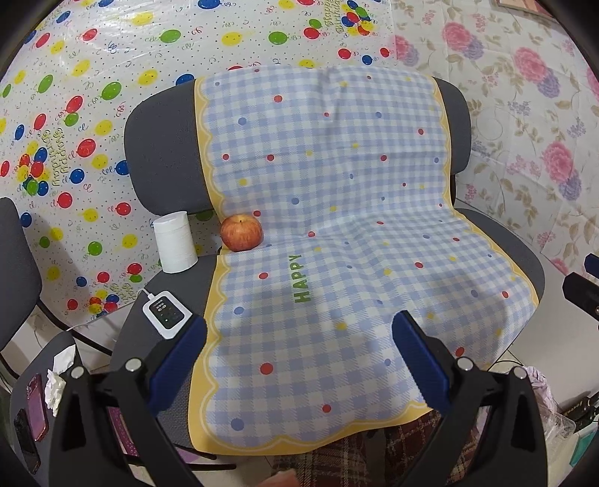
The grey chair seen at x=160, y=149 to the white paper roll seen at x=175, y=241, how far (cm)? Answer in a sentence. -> Taking depth into account, the grey chair and the white paper roll are 18.6 centimeters apart.
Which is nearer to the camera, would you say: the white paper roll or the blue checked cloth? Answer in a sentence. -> The white paper roll and the blue checked cloth differ in depth, and the closer of them is the white paper roll.
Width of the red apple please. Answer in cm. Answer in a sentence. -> A gripper closing on the red apple needs an opening of about 8.2 centimeters.
